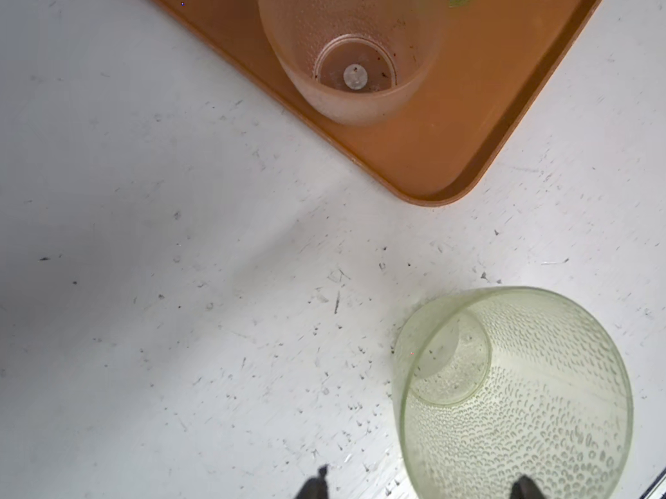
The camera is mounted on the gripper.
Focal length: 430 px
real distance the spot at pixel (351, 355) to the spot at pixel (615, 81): 22.7 cm
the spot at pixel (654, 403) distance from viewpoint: 23.6 cm
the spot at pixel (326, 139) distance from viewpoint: 24.4 cm
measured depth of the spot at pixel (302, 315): 24.8 cm
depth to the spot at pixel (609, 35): 24.7 cm
